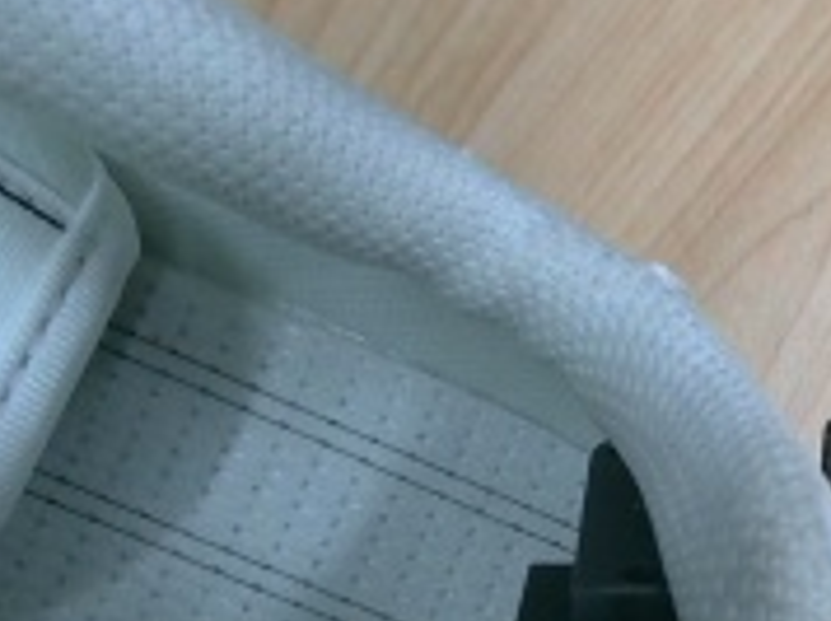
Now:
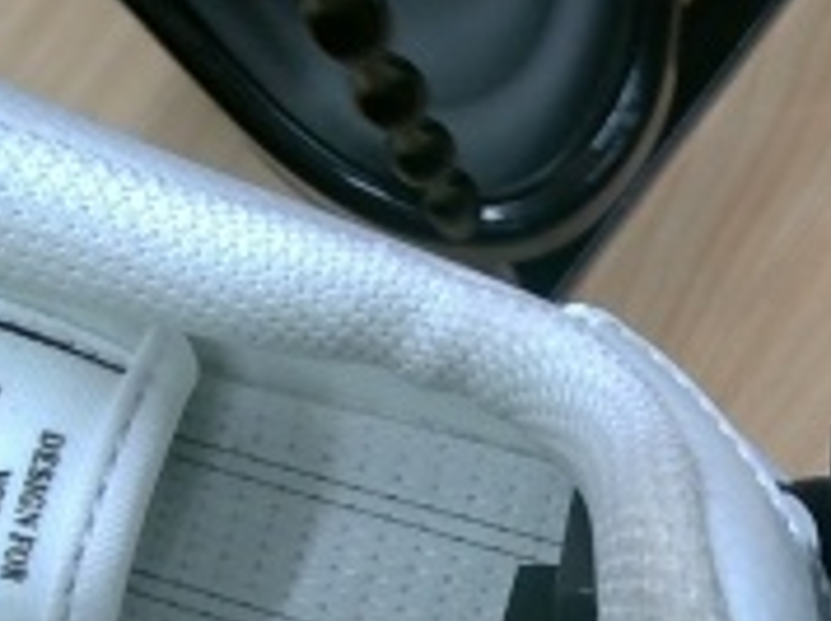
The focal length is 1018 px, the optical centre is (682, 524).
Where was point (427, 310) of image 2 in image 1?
moved
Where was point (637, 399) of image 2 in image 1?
moved
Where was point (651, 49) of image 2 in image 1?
out of view
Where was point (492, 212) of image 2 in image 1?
out of view
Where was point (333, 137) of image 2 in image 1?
out of view
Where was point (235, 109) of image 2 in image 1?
out of view
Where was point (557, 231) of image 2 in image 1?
out of view
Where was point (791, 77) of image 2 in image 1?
out of view
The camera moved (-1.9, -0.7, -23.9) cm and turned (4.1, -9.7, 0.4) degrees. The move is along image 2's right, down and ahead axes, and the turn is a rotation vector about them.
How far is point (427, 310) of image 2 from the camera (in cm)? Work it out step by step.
Same point in image 1: it moved, so can't triangulate
Estimated depth ~ 10.1 cm
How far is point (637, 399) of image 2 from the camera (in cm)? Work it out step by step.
Same point in image 1: it moved, so can't triangulate
Estimated depth ~ 9.6 cm
